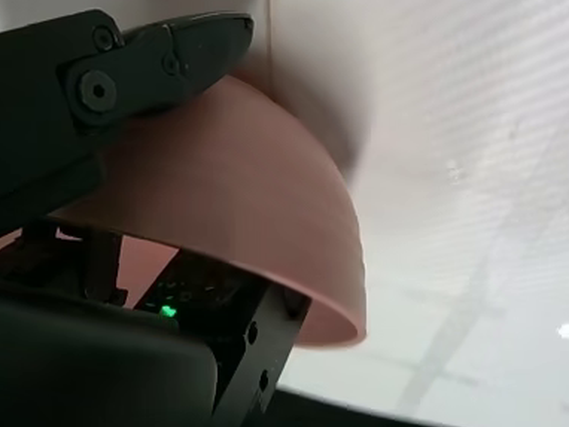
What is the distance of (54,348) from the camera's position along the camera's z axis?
64 millimetres

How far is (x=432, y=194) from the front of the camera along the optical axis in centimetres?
19.5

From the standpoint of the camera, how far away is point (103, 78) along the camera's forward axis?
0.283ft

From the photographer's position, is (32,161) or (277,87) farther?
(277,87)

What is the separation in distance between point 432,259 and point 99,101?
17.0 cm

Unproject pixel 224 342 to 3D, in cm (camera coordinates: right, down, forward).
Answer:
(-1.1, 2.3, 10.5)

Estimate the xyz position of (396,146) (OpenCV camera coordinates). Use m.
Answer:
(0.033, -0.020, 0.179)

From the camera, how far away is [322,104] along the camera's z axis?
17.2 centimetres

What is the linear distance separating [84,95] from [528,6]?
0.322 ft

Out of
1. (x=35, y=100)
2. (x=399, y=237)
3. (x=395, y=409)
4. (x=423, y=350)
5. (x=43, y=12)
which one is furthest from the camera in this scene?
(x=395, y=409)

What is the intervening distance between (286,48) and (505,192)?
82mm

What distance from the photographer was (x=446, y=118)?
0.16 meters

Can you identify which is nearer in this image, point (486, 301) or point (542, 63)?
point (542, 63)

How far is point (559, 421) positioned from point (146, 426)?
0.33m

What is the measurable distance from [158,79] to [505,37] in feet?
0.28

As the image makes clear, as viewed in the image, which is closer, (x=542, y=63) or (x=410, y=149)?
(x=542, y=63)

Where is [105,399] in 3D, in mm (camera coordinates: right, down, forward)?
(-22, 22, 70)

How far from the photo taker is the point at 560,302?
23.6cm

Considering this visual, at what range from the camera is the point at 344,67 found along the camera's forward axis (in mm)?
157

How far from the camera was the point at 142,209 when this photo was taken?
0.10 metres

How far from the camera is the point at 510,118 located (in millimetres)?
159

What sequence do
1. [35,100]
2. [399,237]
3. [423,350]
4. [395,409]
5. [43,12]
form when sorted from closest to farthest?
[35,100], [43,12], [399,237], [423,350], [395,409]
